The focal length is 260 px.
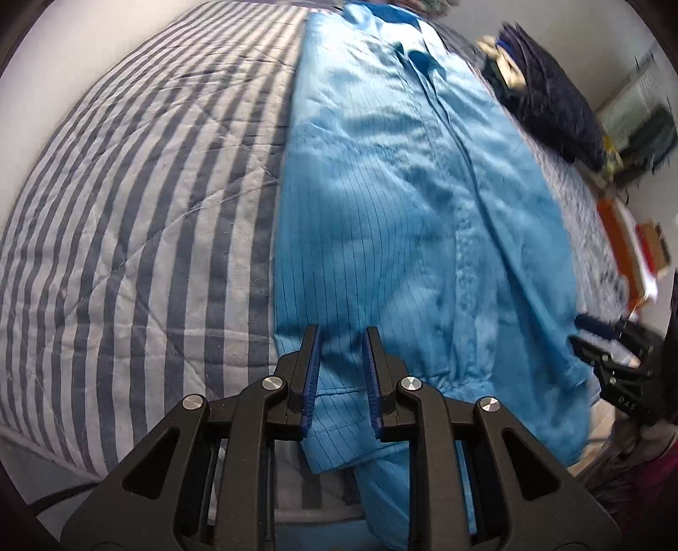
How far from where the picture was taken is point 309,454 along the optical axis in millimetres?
99

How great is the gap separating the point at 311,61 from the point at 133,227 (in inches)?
8.53

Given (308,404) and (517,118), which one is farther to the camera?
(517,118)

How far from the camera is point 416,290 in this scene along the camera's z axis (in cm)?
14.2

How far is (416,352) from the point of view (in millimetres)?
133

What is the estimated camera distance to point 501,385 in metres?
0.145

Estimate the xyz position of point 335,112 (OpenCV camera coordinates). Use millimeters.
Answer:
(-4, -120, 174)

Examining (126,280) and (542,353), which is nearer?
(126,280)

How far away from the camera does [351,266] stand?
125mm

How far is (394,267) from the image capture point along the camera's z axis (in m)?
0.135

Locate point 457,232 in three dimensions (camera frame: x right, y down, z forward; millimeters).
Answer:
(78, -24, 161)

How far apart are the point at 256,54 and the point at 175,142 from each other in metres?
0.164

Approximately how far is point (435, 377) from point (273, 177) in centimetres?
15.4

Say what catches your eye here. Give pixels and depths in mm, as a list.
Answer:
- quilted striped bedspread [140,221]: 114 mm

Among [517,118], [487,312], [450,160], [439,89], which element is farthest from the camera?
[517,118]

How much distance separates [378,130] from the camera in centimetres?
18.3

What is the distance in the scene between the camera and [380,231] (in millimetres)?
136

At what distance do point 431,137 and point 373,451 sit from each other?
235 mm
